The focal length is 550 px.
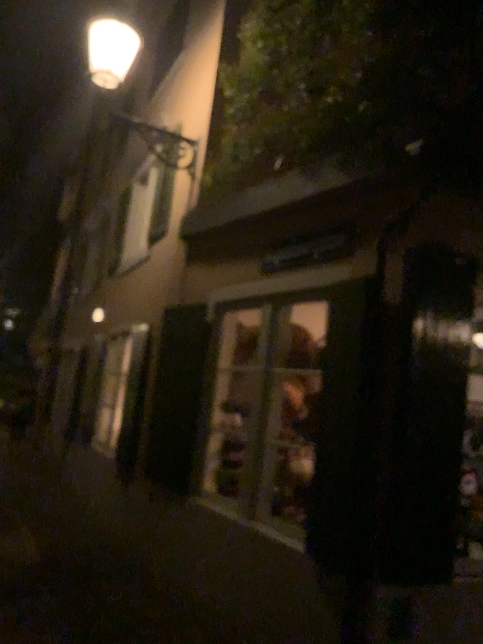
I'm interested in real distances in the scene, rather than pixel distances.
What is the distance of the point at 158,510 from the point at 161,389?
3.26 ft

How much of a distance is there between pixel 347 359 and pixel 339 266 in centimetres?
64

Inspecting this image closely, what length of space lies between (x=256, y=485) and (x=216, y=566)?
0.61 meters

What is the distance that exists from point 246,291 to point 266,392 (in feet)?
2.63

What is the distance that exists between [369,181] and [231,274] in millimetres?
1470

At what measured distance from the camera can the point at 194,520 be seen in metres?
4.08

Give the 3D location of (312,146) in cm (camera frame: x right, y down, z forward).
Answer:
(39, -92, 297)

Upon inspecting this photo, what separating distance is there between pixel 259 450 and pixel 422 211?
188cm

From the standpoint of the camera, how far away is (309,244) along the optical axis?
3.58 m

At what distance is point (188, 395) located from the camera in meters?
4.44

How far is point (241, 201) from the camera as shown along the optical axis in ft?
13.5

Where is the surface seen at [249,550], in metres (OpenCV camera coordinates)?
(0.05, 1.49, 3.47)

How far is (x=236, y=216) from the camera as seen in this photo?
4.18 metres

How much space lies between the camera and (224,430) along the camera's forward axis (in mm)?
4383

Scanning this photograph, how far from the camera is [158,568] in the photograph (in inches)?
171

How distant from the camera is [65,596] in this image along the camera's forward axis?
13.2ft

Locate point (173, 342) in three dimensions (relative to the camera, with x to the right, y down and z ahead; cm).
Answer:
(-58, 23, 472)

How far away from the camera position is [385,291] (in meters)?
2.95
